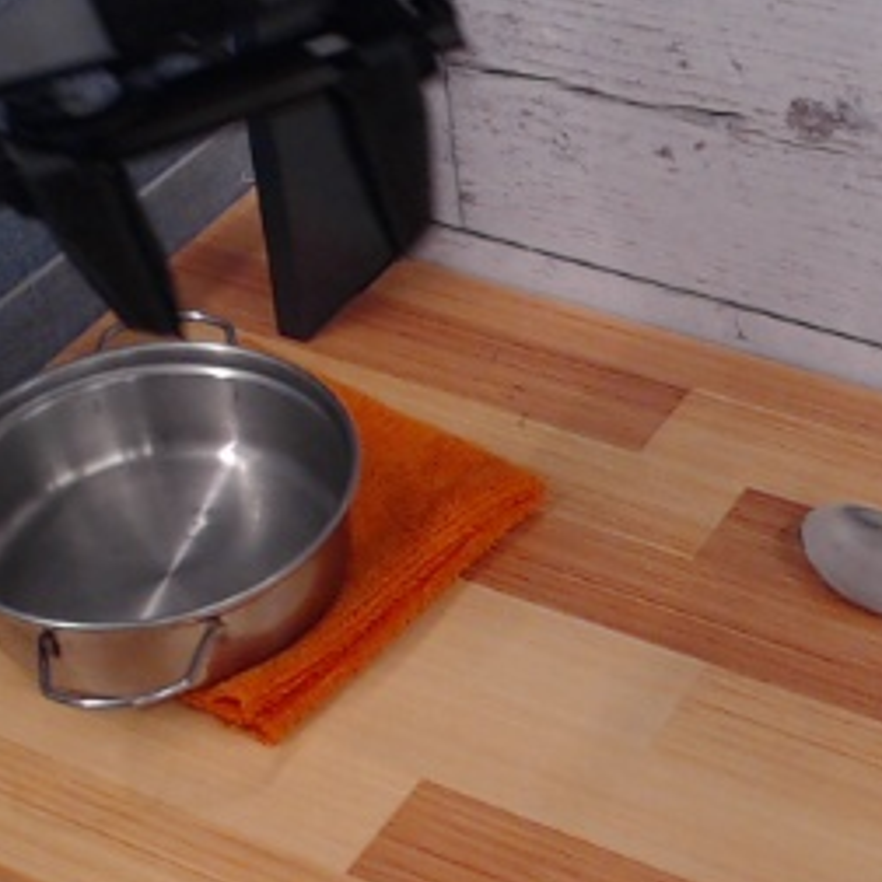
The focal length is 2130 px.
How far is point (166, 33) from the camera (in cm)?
39.6
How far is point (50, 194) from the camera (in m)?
0.41
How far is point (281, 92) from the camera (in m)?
0.42
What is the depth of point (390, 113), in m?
0.42
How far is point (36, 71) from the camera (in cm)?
39.9
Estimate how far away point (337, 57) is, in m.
0.42
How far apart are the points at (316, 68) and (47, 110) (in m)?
0.05
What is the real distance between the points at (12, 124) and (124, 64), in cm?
2.7
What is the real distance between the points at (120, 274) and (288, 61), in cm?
5.5
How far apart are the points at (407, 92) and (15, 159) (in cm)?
7.6
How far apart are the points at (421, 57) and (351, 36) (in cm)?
1.4
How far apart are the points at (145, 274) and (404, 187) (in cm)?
5.6
